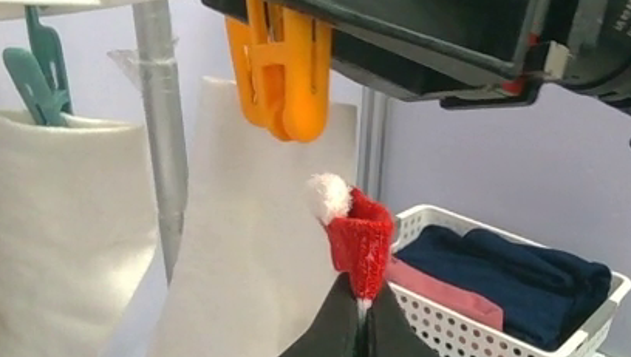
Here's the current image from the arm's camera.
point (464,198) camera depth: 89.3 centimeters
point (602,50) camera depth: 21.4 centimeters
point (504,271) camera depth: 78.5 centimeters
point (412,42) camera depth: 18.3 centimeters
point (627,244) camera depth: 76.6 centimeters
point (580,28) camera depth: 19.1 centimeters
